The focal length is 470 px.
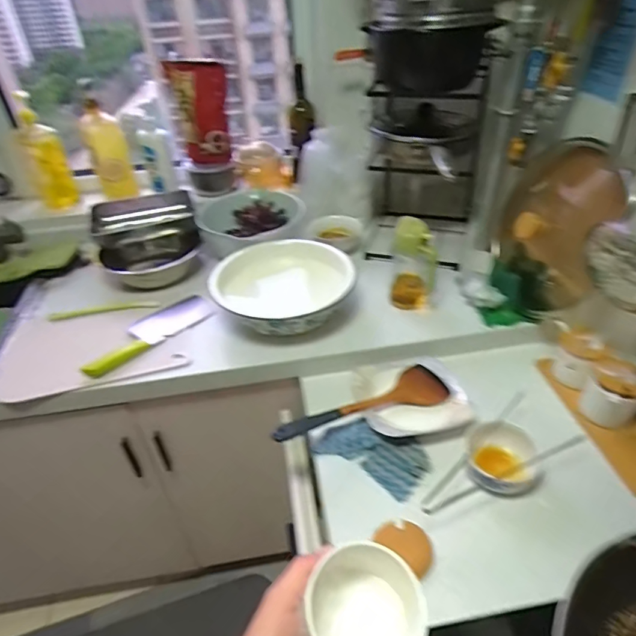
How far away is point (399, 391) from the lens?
84.2cm

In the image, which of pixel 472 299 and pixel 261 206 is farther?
pixel 261 206

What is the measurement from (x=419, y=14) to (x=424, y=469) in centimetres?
81.4

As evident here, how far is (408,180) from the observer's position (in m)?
1.349

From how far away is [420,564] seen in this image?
2.059 ft

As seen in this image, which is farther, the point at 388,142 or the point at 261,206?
the point at 261,206

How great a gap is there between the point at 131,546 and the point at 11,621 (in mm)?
392

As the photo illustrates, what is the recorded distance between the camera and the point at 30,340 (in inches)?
37.93

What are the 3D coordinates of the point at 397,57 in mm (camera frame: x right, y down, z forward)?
(161, -530, 947)

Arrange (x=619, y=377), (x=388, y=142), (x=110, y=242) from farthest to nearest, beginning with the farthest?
(x=110, y=242) > (x=388, y=142) > (x=619, y=377)

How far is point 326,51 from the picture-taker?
1190 mm

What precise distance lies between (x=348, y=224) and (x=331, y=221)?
0.046 metres

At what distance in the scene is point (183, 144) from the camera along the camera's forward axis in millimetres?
1267

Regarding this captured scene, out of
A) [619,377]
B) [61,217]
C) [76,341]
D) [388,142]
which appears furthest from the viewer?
[61,217]

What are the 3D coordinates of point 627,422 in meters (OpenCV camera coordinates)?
(0.510, 0.172, 0.769)

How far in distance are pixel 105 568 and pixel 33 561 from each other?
0.193 meters

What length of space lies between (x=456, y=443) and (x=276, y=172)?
0.926 metres

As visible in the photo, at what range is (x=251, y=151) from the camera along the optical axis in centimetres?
128.0

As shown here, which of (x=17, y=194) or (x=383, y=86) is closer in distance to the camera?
(x=383, y=86)

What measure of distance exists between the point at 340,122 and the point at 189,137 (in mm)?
409

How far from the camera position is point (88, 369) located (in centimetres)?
87.3

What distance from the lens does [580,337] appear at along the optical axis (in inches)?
32.87

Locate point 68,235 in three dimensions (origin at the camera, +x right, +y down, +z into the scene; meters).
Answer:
(-0.676, -0.224, 1.260)
